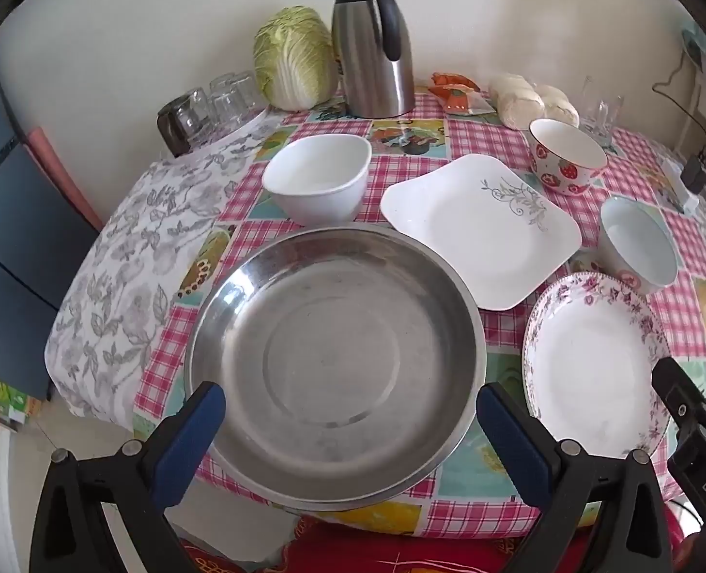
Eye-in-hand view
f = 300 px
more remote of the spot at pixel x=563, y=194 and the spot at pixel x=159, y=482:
the spot at pixel x=563, y=194
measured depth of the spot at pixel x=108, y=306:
31.1cm
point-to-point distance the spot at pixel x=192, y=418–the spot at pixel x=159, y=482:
2.7cm
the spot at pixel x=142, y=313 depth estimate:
29.2cm
